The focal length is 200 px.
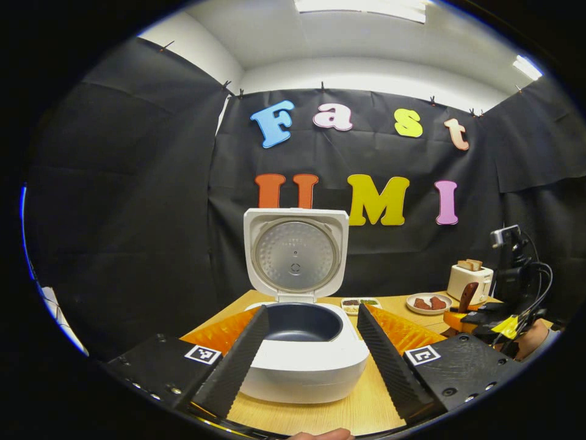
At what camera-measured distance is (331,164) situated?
930mm

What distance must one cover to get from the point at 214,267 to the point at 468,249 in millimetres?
1427

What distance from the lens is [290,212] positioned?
0.401 metres

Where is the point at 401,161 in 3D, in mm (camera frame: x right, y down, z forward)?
(556, -356, 867)

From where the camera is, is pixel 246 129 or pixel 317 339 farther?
pixel 246 129

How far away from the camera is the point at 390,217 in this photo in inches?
35.34

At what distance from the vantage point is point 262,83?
101.5cm

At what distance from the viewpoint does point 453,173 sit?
2.624 feet

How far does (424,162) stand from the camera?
0.837 metres

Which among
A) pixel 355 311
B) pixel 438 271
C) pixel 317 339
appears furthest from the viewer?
pixel 438 271

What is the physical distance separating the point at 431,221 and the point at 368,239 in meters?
0.375

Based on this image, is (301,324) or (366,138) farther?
(366,138)

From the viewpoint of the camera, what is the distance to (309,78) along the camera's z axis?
3.194 ft

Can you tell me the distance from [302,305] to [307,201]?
0.627m

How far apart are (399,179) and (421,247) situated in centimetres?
42.4

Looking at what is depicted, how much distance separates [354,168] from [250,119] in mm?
684

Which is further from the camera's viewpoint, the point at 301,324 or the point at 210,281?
the point at 210,281

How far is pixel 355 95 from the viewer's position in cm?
90.6

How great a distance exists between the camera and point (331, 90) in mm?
927

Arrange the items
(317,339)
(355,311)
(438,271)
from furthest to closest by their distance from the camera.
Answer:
(438,271) > (355,311) > (317,339)

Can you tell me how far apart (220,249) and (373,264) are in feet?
2.606

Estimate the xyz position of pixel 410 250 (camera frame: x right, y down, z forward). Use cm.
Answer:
(60.5, 18.3, 86.9)

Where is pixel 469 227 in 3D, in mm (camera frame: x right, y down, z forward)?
(979, 39, 763)
